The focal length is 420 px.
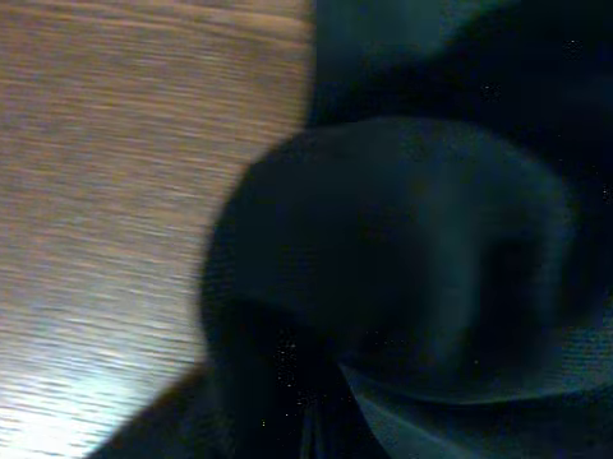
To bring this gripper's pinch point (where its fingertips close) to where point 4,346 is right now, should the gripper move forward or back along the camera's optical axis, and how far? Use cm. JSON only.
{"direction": "forward", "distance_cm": 1.9}

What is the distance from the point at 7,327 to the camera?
0.113m

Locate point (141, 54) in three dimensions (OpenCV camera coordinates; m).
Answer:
(-0.041, -0.044, 0.104)

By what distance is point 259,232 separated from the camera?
4.10 inches

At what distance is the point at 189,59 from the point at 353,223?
58 mm

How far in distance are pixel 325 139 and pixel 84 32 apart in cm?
6.7

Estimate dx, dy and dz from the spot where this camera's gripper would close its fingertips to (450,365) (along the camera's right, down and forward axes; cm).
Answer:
(3.5, 0.1, 0.9)

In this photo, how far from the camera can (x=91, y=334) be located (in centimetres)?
11.1

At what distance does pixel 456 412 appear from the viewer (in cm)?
10.6

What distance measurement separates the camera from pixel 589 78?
9.7cm

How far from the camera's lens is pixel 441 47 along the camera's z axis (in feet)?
0.321

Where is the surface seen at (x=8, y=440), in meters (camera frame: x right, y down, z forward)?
(-0.083, 0.059, 0.116)

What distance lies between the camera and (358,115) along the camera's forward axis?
101 mm

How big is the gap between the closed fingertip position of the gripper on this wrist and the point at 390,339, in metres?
0.023

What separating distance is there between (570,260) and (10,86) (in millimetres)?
147

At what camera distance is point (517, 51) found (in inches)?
3.85

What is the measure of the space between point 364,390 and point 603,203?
0.244ft

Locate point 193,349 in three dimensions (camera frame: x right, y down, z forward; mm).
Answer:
(-29, 32, 109)

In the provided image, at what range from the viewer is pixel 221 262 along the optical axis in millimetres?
106

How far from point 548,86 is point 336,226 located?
6.2 centimetres

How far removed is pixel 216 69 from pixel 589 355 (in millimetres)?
115

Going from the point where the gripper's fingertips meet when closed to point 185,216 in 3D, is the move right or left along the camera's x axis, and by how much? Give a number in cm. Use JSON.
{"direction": "left", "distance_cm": 3.2}
